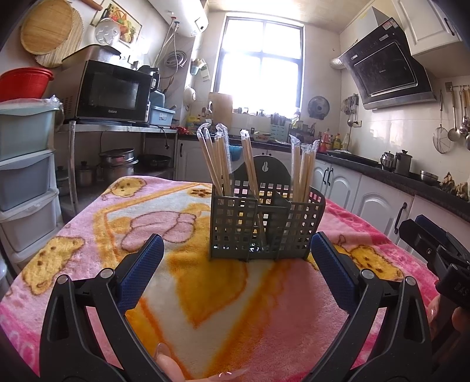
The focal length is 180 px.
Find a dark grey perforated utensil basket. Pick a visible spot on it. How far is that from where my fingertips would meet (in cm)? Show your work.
Where the fingertips would meet: pixel (234, 234), depth ≈ 13.1 cm
Dark grey perforated utensil basket: pixel (289, 223), depth ≈ 26.5 cm
Forward = object depth - fingertip depth = 26.5 - 13.1 = 13.4 cm
Right of the fingertips ≈ 8.5 cm
Down from the fingertips ≈ 2.0 cm
Total distance = √(forward² + right² + down²) = √(13.4² + 8.5² + 2.0²) = 16.0 cm
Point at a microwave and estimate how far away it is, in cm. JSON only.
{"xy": [93, 90], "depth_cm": 49.7}
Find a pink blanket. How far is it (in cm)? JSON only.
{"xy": [271, 317], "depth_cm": 16.6}
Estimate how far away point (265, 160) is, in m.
0.307
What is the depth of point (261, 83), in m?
2.033
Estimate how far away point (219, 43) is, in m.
1.826
